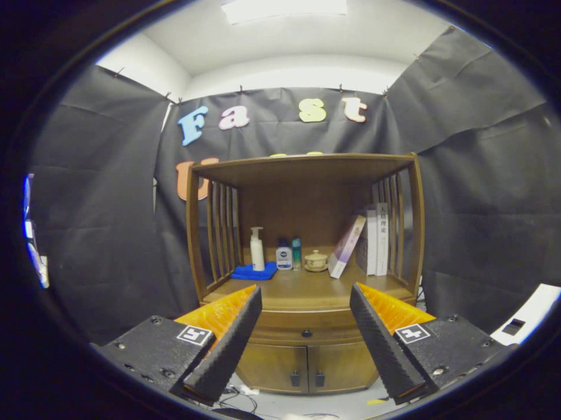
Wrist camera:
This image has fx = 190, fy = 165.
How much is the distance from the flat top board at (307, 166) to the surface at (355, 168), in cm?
13.4 cm
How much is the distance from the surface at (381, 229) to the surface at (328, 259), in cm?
27.1 cm
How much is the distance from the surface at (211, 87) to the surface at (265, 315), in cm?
171.2 cm
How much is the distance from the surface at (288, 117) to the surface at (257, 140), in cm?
27.9 cm
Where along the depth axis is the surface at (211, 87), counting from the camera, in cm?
113.6 cm
